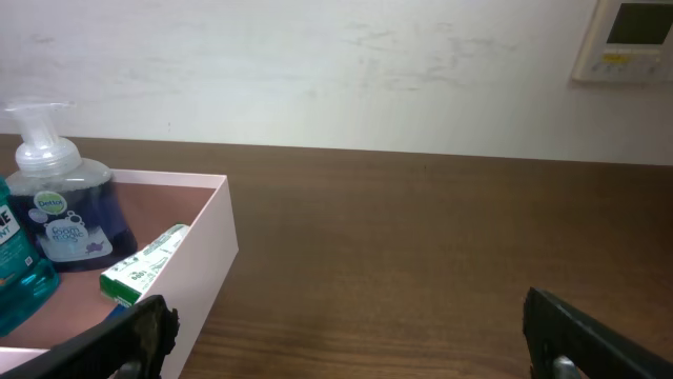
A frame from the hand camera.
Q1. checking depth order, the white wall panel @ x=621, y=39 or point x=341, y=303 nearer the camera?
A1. Point x=341, y=303

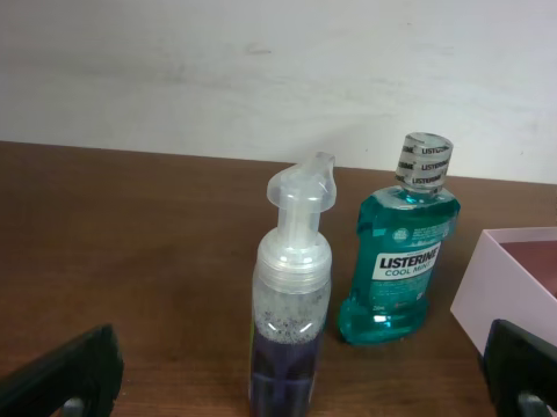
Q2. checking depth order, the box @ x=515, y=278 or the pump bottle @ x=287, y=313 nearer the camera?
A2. The pump bottle

